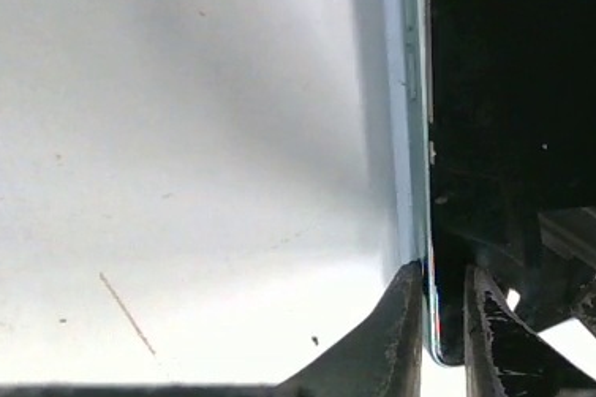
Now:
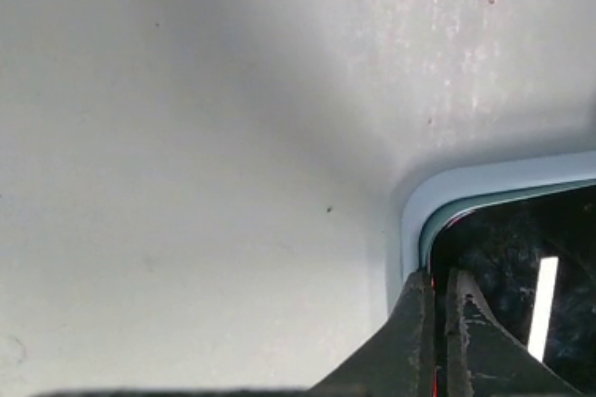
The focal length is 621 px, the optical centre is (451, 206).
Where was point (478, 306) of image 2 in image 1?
on the gripper
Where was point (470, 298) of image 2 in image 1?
on the gripper
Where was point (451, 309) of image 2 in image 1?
on the gripper
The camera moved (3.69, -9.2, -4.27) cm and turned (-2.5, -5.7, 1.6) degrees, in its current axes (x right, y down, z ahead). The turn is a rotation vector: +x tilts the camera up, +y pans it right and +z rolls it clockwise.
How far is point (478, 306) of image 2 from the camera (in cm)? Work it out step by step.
Same point in image 1: it moves with the camera, so can't triangulate
Depth ~ 11.7 cm
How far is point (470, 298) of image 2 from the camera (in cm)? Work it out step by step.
Same point in image 1: it moves with the camera, so can't triangulate
Depth ~ 12.2 cm
